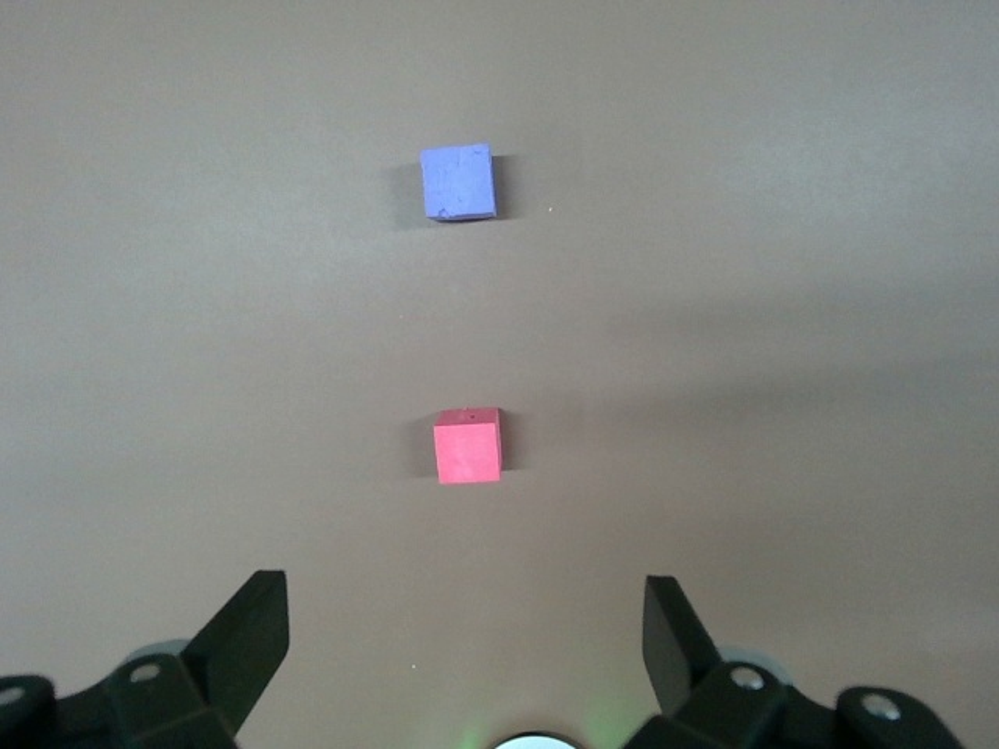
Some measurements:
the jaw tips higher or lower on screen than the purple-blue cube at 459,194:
lower
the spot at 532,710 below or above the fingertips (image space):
below
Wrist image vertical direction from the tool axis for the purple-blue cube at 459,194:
up
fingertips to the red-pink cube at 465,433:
42 centimetres
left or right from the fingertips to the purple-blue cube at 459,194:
left
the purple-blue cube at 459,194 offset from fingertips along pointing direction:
39 centimetres
